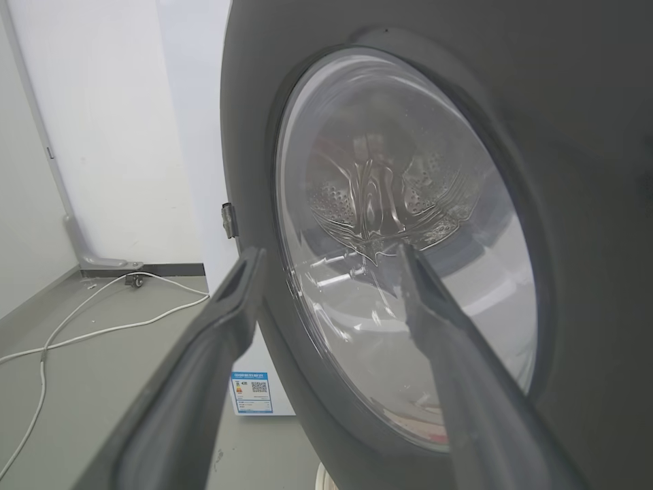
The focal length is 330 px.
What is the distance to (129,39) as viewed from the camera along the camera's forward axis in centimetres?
88.3

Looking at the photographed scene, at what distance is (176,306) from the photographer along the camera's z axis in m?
1.07

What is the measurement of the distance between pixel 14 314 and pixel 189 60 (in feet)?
3.30

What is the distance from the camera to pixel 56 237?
108.0cm

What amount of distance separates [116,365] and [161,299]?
0.28 metres

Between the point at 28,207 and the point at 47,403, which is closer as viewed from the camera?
the point at 47,403

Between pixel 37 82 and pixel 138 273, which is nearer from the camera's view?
pixel 37 82

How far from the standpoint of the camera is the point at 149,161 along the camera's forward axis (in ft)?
3.41

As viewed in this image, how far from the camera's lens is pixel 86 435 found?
0.68 metres

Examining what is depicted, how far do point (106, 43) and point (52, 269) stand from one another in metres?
0.71

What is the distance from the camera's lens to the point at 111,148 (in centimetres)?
102.2

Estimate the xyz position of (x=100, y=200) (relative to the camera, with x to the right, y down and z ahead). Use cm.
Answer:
(-74.5, -14.7, 110.4)

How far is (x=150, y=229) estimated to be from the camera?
1.15m

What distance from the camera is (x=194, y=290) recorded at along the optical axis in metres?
1.14

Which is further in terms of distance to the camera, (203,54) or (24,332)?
(24,332)

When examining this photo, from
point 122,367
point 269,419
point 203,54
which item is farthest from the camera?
point 122,367

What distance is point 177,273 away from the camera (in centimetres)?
122.7

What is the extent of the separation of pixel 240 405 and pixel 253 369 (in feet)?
0.33

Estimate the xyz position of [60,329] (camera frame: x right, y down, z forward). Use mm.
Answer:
(-782, 250, 989)

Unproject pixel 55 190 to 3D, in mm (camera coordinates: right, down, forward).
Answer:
(-868, -173, 1065)

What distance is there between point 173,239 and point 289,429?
2.543 feet

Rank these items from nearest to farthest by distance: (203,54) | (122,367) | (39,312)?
(203,54), (122,367), (39,312)

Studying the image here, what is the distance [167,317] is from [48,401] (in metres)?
0.33
